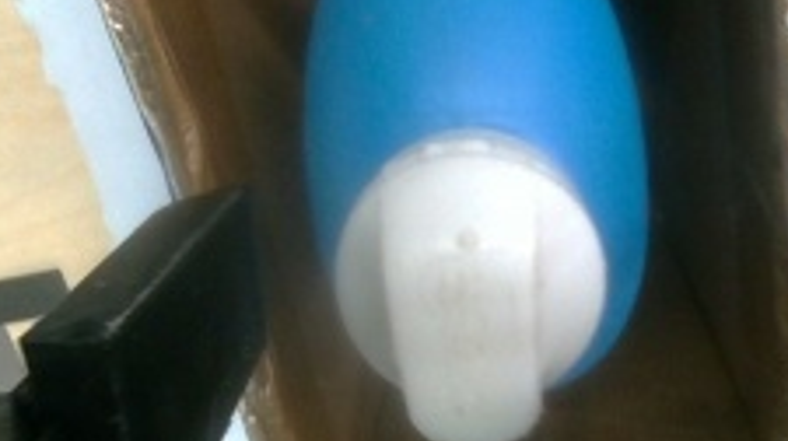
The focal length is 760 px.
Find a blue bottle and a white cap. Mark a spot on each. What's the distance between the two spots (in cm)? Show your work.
Blue bottle: pixel (474, 113), depth ≈ 10.0 cm
White cap: pixel (467, 250), depth ≈ 8.2 cm
Difference in the image plane ≈ 1.7 cm
Depth difference = 10.0 - 8.2 = 1.8 cm
Total distance = √(difference in the image plane² + depth difference²) = √(1.7² + 1.8²) = 2.5 cm
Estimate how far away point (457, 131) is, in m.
0.097
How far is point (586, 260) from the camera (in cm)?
8.8
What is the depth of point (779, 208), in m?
0.117
